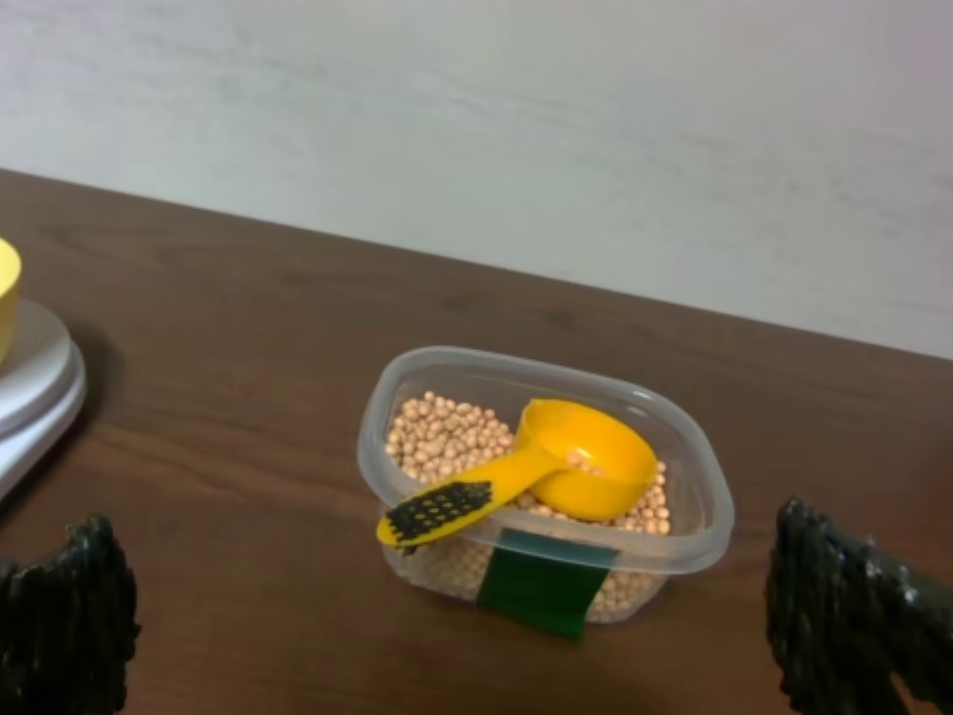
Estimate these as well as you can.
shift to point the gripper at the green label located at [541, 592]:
Right: 43 millimeters, down: 130 millimeters.
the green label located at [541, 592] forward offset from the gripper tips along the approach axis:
131 millimeters.
